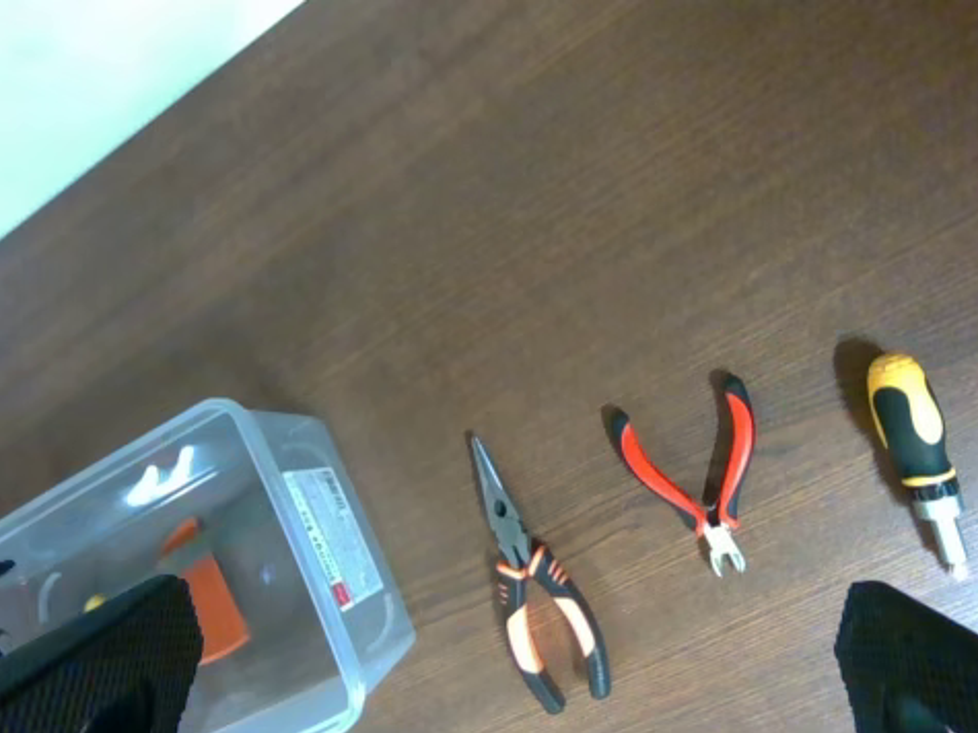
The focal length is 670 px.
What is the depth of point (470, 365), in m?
0.422
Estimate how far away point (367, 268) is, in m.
0.445
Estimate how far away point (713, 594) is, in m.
0.377
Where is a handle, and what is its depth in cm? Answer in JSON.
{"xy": [909, 419], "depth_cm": 33.0}
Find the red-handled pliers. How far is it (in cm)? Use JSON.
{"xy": [713, 517], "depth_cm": 37.3}
